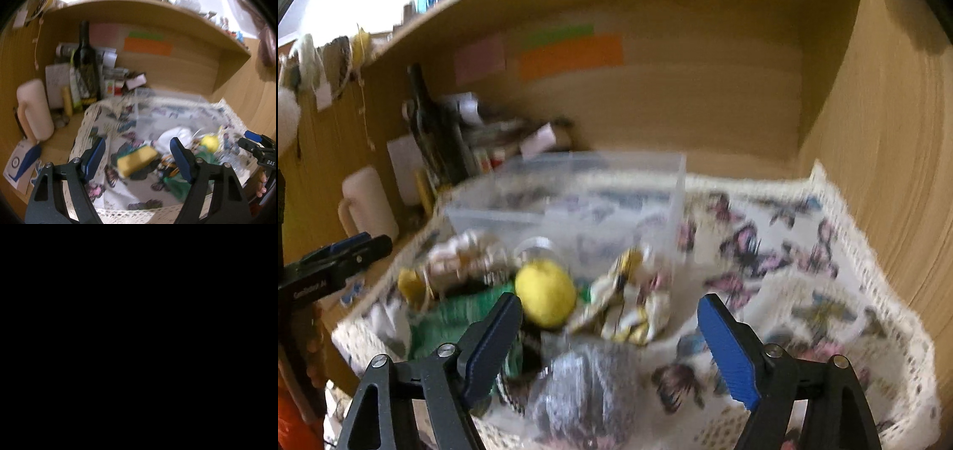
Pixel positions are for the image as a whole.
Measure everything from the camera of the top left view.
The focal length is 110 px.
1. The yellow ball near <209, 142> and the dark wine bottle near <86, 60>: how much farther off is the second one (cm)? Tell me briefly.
5.0 cm, approximately.
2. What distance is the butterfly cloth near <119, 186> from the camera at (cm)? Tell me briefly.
Estimated at 13.7 cm.
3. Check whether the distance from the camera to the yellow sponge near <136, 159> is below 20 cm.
yes
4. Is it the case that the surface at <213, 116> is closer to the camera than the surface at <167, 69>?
yes
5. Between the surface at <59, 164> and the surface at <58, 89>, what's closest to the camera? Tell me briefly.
The surface at <59, 164>.
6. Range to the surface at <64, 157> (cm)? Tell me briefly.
Roughly 17.8 cm from the viewpoint.
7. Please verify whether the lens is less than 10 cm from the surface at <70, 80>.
no
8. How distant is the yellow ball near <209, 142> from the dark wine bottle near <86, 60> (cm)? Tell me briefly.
Just about 35.2 cm.
